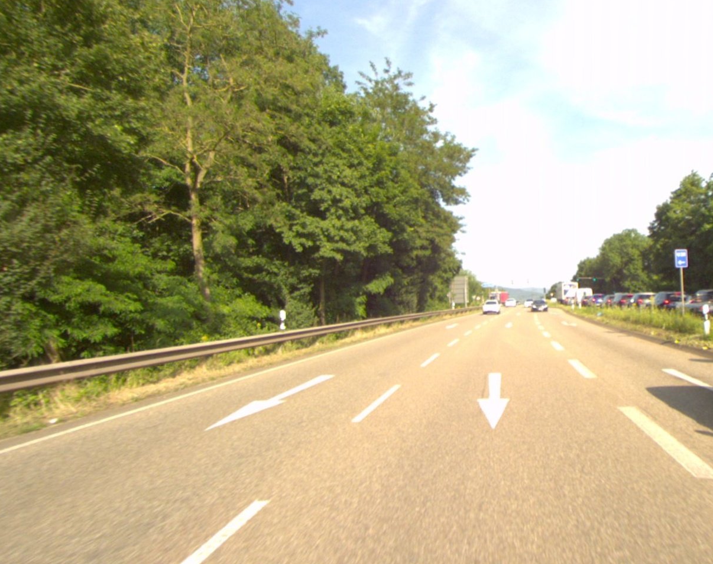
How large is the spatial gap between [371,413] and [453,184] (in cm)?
3321

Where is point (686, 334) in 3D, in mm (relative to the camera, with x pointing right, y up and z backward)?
(10727, -1660, -15419)

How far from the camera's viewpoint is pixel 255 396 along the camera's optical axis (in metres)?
10.6

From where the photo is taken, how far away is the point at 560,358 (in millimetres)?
13518

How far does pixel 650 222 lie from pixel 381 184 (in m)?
54.0

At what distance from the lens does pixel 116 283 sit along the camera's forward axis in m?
27.3

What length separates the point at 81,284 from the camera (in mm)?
22290

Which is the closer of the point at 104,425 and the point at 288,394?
the point at 104,425

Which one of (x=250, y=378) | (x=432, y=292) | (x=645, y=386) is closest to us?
(x=645, y=386)

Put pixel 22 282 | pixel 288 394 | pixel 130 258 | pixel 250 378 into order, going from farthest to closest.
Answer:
pixel 130 258 → pixel 250 378 → pixel 22 282 → pixel 288 394

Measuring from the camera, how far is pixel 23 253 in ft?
35.5

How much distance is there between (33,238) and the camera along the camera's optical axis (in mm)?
10636

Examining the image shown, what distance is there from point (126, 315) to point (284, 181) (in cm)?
862

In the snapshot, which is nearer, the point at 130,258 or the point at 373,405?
the point at 373,405

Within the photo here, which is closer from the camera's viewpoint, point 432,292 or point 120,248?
point 120,248

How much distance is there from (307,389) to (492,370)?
13.8 feet

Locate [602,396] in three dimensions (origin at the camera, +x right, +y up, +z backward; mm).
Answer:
(4094, -1900, -8188)

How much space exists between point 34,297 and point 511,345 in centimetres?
1285

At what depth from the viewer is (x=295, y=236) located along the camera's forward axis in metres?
23.8

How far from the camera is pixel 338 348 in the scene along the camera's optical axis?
20.2m

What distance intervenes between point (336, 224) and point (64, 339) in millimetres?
11170

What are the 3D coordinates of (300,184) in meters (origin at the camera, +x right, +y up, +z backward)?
(-1.90, 3.98, -23.65)

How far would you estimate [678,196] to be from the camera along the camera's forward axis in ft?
193
